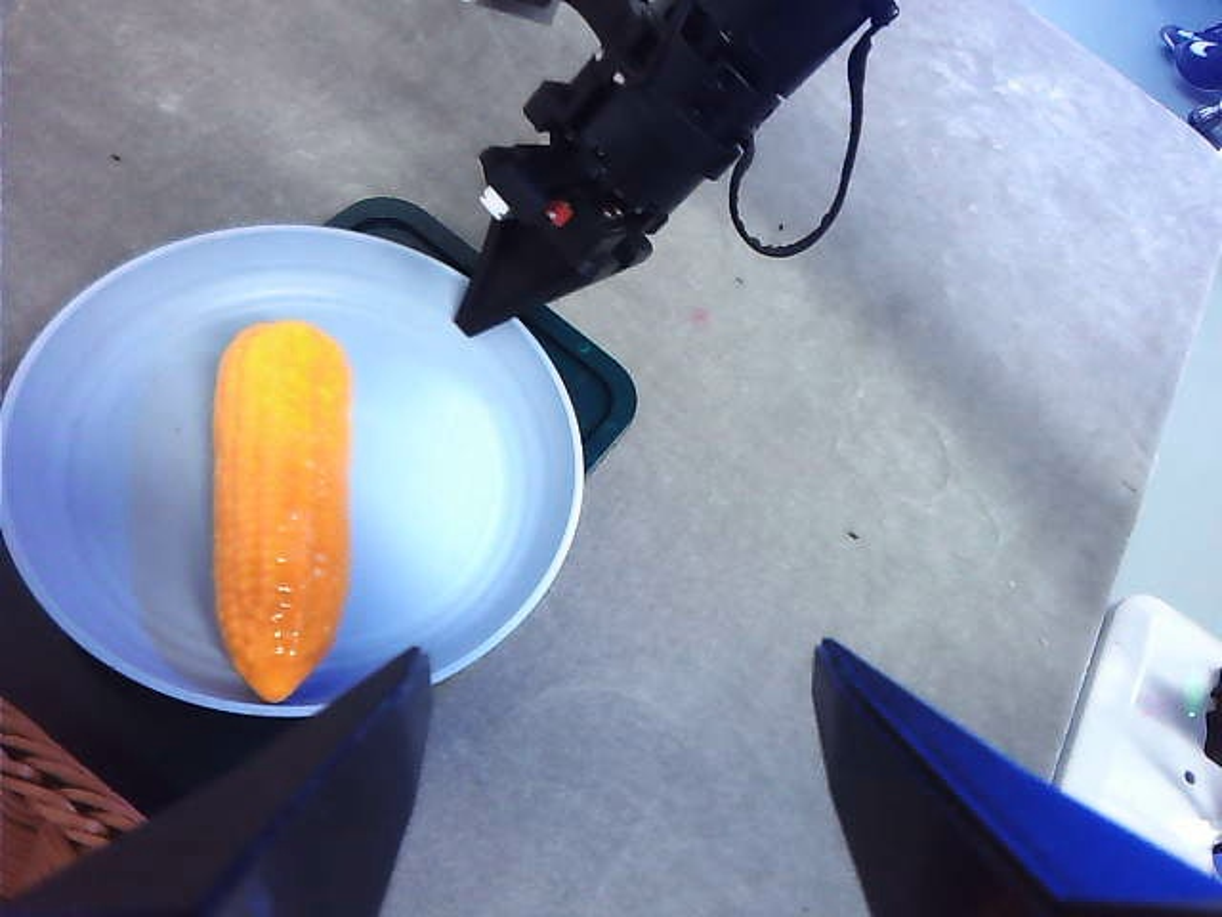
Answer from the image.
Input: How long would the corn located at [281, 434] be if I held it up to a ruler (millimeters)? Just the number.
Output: 138
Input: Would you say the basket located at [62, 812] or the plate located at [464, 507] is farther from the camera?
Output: plate
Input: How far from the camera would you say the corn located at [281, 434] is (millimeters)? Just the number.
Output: 308
